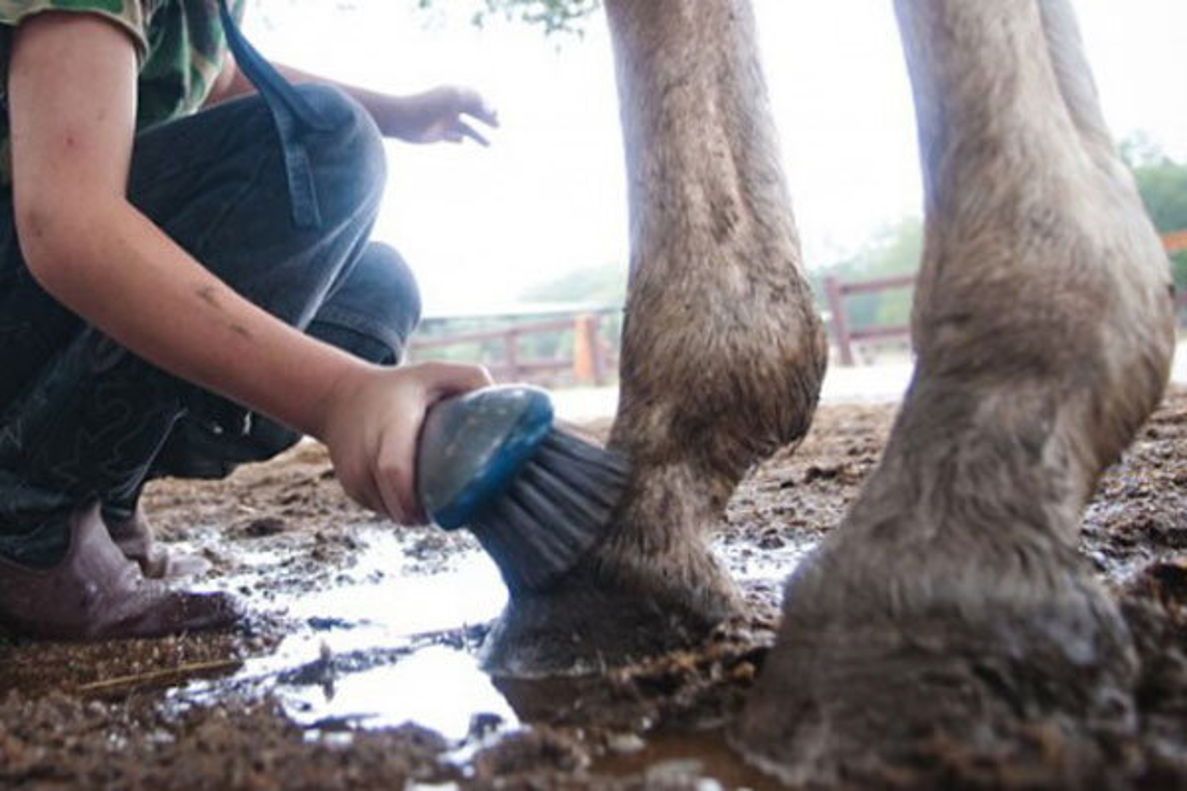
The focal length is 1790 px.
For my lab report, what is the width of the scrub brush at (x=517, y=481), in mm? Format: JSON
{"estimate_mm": 69}
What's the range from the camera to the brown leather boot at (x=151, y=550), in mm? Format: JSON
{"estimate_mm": 1480}
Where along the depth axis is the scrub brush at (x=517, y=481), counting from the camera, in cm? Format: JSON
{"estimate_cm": 91.9}
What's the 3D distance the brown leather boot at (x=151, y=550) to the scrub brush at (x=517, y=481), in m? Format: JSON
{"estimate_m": 0.655}
